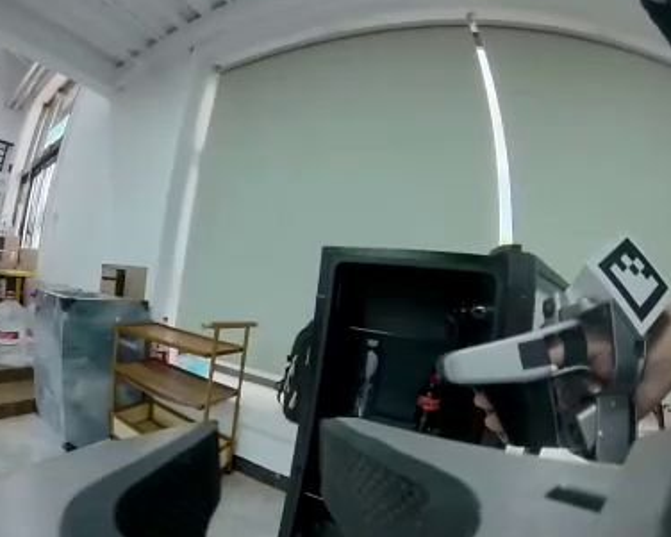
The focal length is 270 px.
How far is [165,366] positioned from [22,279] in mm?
2472

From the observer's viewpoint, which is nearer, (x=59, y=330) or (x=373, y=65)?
(x=59, y=330)

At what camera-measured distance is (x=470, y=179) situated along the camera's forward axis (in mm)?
1244

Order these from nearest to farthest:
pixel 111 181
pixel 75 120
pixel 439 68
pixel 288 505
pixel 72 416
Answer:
pixel 288 505 < pixel 72 416 < pixel 439 68 < pixel 111 181 < pixel 75 120

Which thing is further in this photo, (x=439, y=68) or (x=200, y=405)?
(x=439, y=68)

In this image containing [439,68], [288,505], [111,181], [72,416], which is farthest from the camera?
[111,181]

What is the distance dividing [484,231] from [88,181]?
2.998 metres

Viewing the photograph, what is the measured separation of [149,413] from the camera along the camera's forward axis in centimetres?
124.9

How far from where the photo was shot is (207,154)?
1657 mm

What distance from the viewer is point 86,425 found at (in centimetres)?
87.7

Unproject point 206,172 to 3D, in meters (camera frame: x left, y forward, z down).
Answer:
(0.841, 1.638, -0.673)

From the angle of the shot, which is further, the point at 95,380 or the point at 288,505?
the point at 95,380

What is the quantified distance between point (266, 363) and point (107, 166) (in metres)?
2.089

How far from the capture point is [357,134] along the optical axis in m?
1.406

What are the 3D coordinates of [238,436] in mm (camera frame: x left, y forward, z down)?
(452, 1127, 839)

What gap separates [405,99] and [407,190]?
1.752 feet

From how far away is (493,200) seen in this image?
120.8cm

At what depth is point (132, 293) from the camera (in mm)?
1355

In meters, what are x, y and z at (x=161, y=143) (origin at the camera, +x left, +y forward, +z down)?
(1.143, 1.531, -0.901)

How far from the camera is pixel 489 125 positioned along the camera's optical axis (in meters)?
1.249

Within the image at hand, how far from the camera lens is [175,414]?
1.228 meters

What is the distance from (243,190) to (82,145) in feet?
7.212

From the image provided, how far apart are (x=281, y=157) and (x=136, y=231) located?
106.6 centimetres
